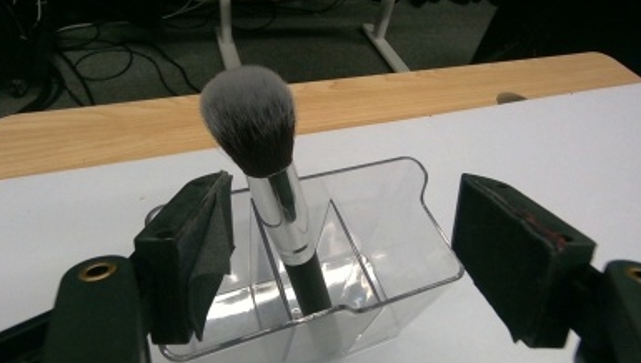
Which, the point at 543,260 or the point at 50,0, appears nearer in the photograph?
the point at 543,260

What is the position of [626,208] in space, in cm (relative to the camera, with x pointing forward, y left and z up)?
(33.2, -27.5, -2.5)

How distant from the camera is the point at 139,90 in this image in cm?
130.1

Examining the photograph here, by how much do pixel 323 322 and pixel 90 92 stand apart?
56.73 inches

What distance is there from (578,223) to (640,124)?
0.206m

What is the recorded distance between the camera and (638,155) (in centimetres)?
38.4

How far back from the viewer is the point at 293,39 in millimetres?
1684

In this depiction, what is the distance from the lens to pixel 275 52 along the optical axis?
5.224 feet

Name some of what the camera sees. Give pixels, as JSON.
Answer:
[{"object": "clear organizer", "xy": [388, 232]}]

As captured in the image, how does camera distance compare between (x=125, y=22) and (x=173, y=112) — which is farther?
(x=125, y=22)

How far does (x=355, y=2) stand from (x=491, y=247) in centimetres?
221.6

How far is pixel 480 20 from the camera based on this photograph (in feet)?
7.170

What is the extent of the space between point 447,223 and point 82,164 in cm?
30.7

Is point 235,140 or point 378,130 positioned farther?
point 378,130

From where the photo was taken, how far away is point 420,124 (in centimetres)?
36.2

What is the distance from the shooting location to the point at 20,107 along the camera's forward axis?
116.0 centimetres

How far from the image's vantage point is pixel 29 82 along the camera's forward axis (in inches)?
48.40

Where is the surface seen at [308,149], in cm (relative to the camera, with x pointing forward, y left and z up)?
(31.8, 1.0, 2.9)
